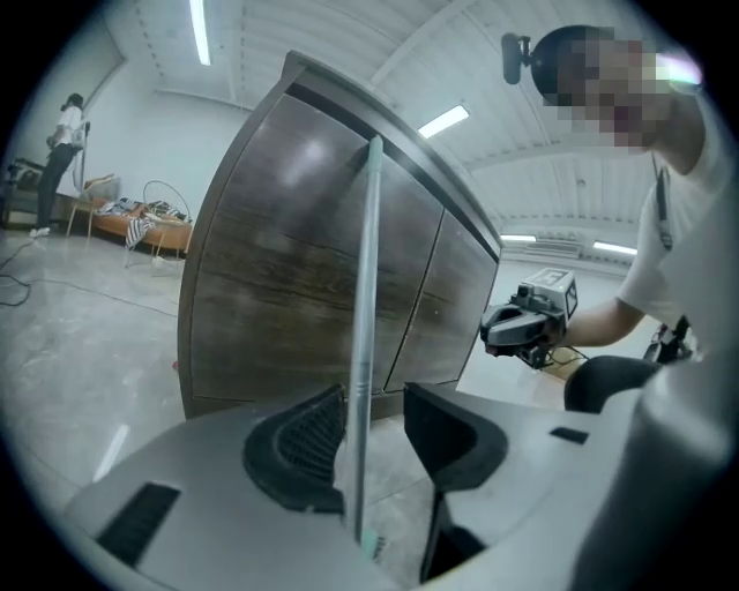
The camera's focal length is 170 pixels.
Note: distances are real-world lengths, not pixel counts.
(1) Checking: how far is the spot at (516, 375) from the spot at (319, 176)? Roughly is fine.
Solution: It comes to 2254 millimetres.
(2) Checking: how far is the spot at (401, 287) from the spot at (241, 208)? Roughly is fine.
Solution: It comes to 289 millimetres.
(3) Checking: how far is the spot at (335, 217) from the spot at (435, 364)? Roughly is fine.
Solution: It comes to 462 millimetres.
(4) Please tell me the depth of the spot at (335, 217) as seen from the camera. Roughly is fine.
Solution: The spot at (335, 217) sits about 237 millimetres away.
